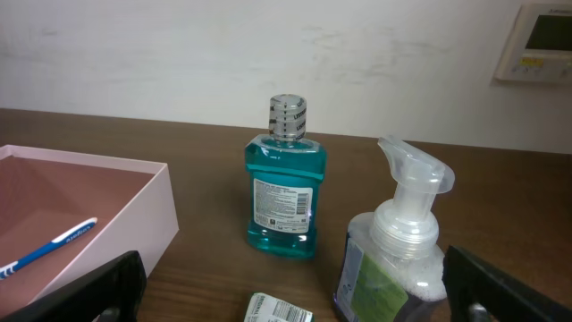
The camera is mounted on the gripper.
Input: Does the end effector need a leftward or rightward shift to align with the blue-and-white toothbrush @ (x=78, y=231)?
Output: left
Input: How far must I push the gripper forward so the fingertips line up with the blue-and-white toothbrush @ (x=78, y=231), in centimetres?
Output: 19.2 centimetres
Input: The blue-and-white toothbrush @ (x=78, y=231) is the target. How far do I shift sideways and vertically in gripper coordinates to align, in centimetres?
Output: 23.6 centimetres left, 13.9 centimetres down
